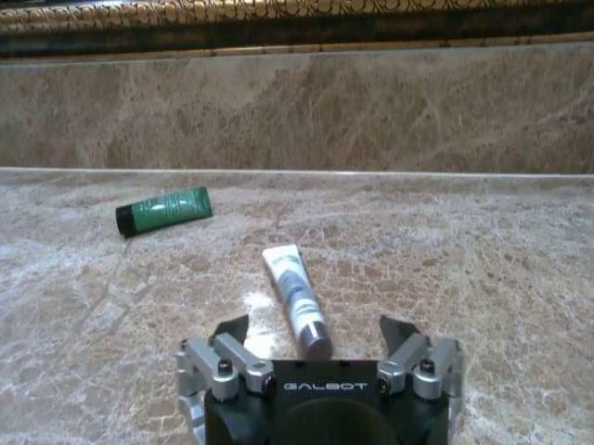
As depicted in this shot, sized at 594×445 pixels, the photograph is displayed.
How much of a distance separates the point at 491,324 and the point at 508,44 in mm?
273

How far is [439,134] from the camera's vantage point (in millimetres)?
401

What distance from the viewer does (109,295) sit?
270 millimetres

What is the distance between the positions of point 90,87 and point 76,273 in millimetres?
258

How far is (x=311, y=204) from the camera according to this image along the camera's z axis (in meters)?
0.375

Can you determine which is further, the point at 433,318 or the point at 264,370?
the point at 433,318

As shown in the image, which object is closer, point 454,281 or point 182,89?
point 454,281

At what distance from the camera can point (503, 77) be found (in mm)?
368

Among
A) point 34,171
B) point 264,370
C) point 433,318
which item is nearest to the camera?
point 264,370

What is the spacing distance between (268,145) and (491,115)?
296 millimetres

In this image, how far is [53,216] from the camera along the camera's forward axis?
1.250 ft

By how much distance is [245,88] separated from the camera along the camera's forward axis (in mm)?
414

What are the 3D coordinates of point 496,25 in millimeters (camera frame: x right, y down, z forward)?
(229, -178, 350)

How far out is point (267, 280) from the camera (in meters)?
0.276

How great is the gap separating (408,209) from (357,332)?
16.8cm

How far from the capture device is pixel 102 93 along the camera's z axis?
444 mm

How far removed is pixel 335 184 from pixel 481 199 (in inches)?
7.00

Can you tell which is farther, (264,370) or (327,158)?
(327,158)

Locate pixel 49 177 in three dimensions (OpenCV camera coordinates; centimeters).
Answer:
(-40.0, -6.2, 47.8)

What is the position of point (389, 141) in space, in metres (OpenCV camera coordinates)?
(0.122, -0.090, 0.412)

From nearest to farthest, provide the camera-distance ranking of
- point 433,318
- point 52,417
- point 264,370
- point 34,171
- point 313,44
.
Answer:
point 264,370 < point 52,417 < point 433,318 < point 313,44 < point 34,171

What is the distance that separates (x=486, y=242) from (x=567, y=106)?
19.8 cm

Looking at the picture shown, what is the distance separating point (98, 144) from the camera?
47.3 cm
